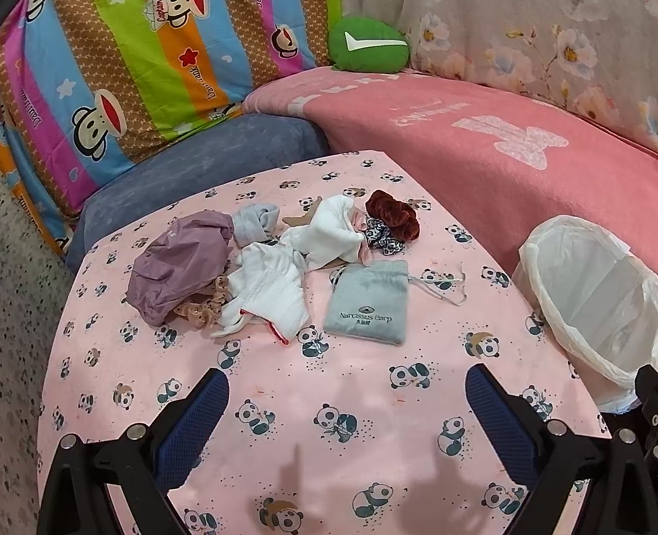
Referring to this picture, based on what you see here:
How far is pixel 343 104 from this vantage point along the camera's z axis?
66.2 centimetres

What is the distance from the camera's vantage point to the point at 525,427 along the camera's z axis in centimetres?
6.1

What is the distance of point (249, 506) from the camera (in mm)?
161

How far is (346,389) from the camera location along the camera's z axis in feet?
0.74

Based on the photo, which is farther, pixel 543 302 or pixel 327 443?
pixel 543 302

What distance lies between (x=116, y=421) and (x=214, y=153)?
686 millimetres

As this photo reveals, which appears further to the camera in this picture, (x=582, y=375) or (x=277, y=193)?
(x=277, y=193)

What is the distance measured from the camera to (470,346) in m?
0.23

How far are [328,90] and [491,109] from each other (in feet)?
1.59

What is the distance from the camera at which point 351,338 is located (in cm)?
26.0

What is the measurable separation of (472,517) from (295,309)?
0.23 meters

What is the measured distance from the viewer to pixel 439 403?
8.08 inches

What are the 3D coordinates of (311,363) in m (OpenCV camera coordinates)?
(-0.016, 0.085, 0.247)

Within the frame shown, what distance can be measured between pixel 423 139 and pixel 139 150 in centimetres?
85.6

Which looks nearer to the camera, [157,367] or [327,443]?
[327,443]

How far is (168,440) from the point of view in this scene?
0.06 metres

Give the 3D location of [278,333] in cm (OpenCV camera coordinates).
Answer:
(-4.6, 5.9, 25.4)
